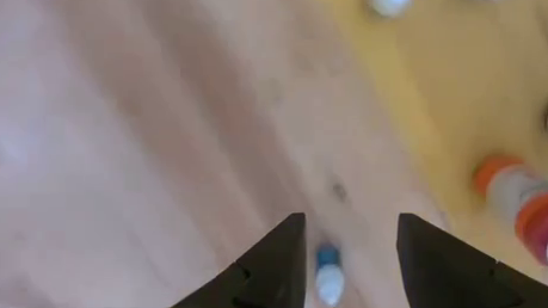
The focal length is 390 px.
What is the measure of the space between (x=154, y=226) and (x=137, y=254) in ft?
0.093

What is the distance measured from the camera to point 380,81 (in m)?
0.231

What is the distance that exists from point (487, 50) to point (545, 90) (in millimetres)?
45

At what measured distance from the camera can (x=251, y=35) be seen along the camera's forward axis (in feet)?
0.758

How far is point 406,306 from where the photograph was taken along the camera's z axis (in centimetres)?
28.4

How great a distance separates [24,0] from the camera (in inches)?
9.40

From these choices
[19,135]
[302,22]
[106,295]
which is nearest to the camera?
[302,22]

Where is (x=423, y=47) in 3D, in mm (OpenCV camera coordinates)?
(88, -63, 222)

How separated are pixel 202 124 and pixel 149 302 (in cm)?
15.0

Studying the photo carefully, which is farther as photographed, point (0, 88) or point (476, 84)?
point (0, 88)

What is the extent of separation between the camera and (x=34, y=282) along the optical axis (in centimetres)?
30.8

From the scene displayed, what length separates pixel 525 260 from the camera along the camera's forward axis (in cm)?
26.2

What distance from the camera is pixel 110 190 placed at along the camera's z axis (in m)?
0.275

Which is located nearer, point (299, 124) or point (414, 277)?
point (414, 277)

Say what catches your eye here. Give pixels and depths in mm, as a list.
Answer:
- blue-topped bottle (328, 276): 247 mm

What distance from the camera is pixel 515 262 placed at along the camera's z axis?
0.262m

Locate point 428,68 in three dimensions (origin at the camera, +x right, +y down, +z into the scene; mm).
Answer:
(93, -51, 226)

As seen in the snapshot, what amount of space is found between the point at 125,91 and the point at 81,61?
0.030 metres
